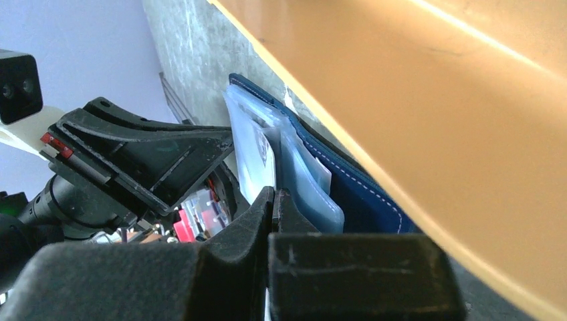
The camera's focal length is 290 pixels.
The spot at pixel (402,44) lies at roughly 6.4 cm from the camera.
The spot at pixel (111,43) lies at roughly 52.8 cm from the camera.
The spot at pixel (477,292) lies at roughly 8.6 cm from the camera.
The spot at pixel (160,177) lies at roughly 23.1 cm from the camera.
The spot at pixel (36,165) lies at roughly 54.5 cm from the camera.
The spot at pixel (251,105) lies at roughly 17.5 cm from the camera.
